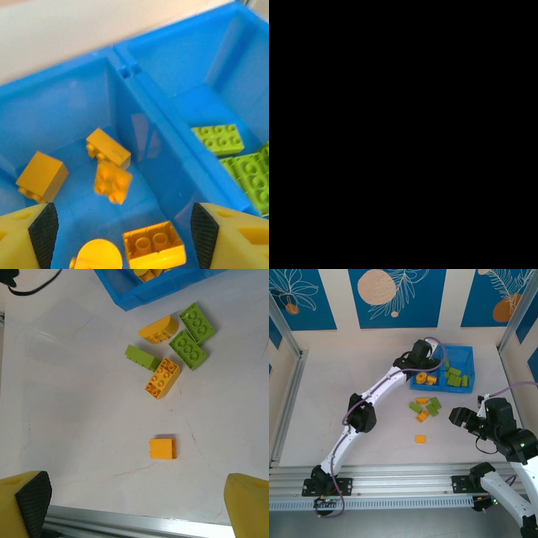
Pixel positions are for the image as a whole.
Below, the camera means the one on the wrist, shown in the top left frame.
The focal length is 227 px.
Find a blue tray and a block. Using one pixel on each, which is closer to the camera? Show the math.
Blue tray: pixel (160, 142), depth ≈ 17.0 cm
Block: pixel (42, 177), depth ≈ 22.3 cm
Compare the depths: 17.0 < 22.3
Closer to the camera: blue tray
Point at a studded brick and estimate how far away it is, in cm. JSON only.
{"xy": [154, 246], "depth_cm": 19.4}
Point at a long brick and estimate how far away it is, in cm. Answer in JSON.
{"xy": [108, 148], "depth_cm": 23.8}
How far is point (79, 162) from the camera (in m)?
0.26
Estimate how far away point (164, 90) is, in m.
0.29
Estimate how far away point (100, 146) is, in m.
0.24
